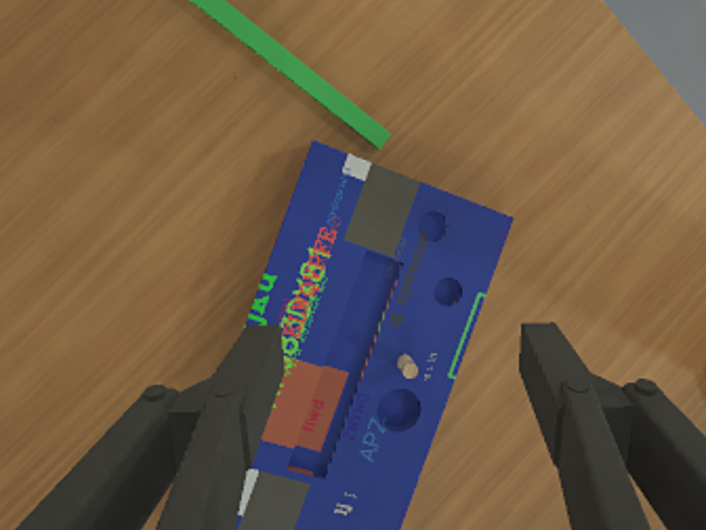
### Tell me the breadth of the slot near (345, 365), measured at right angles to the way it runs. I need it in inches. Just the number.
0.6

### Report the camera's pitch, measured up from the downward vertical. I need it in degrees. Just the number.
9

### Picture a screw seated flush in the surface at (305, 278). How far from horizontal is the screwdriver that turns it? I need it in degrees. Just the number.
90

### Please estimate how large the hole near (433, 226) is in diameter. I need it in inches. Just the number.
0.5

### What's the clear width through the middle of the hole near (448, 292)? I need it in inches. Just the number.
0.5

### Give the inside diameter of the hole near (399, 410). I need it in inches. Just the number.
0.7

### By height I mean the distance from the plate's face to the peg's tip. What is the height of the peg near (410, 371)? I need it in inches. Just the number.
0.5

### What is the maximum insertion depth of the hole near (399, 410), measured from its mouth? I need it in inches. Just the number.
0.2

